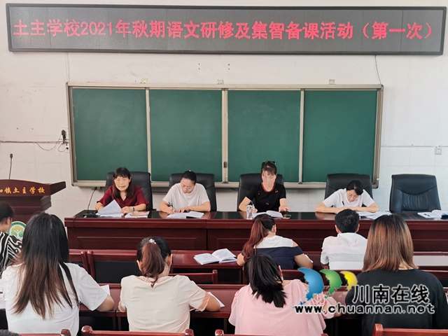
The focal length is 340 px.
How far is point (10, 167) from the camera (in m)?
3.695
